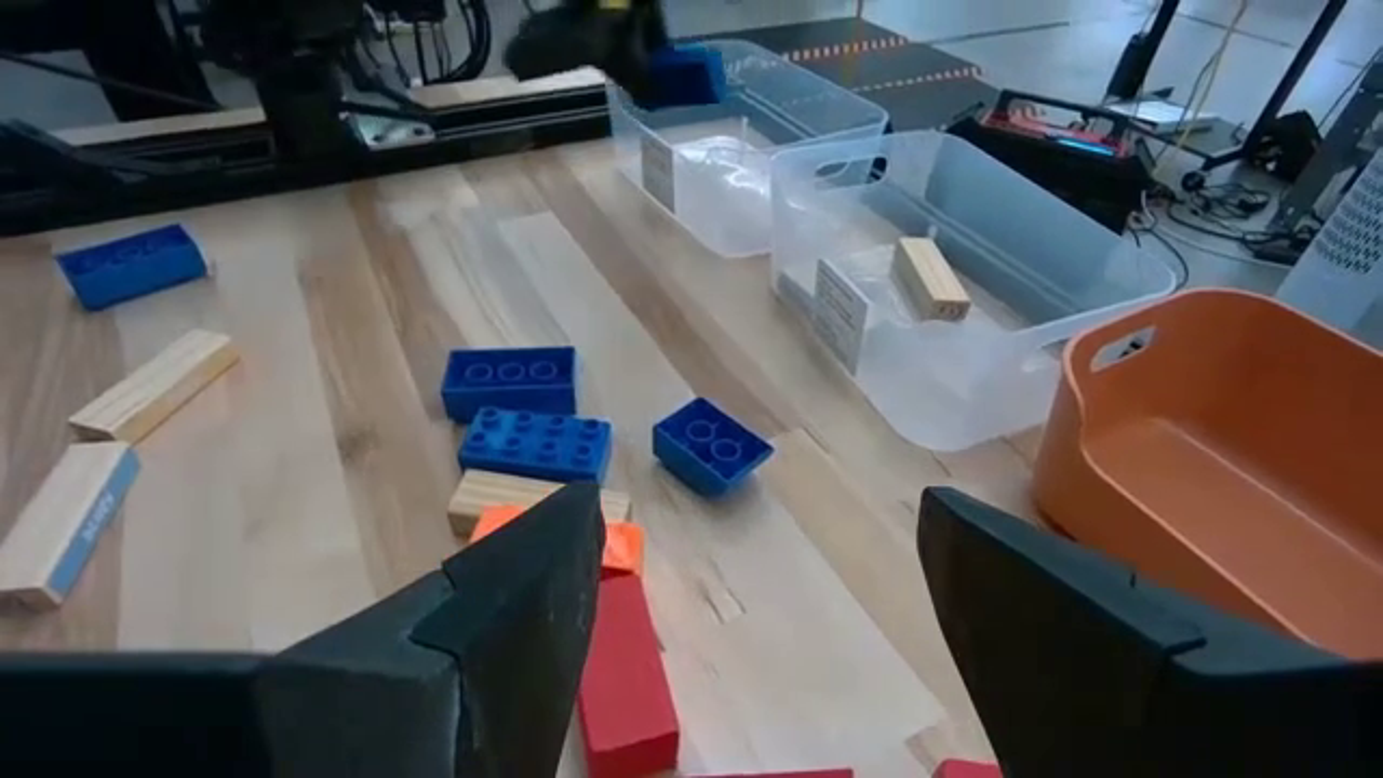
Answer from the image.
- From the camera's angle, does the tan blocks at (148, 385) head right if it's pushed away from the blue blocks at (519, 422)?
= no
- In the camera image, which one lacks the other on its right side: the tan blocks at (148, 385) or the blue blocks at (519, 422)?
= the blue blocks
